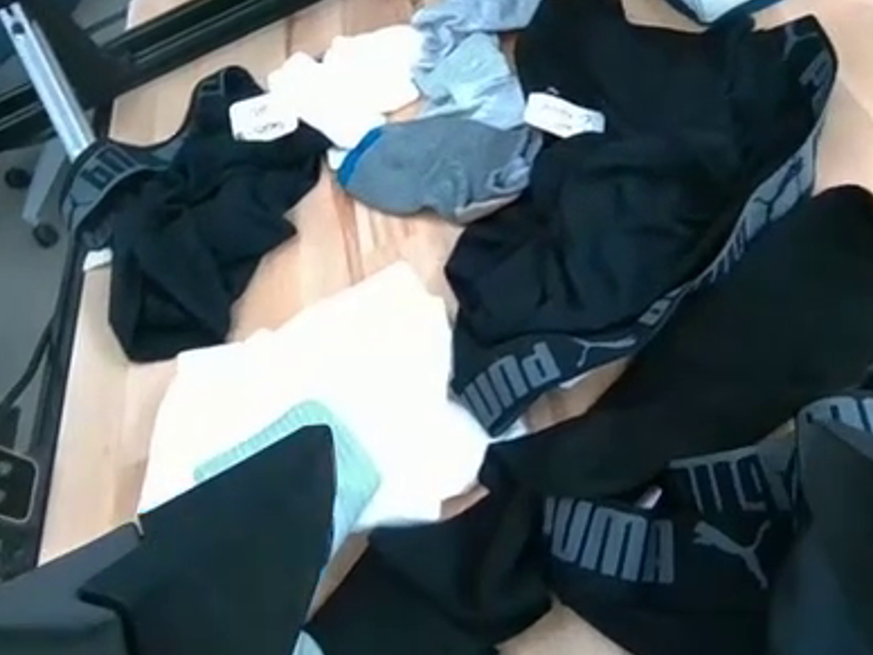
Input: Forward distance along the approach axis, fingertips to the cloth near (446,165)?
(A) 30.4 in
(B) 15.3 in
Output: B
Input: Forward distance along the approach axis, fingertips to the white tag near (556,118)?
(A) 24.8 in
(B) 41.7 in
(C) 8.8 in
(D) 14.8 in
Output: D
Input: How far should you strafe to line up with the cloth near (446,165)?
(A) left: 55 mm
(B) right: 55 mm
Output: A
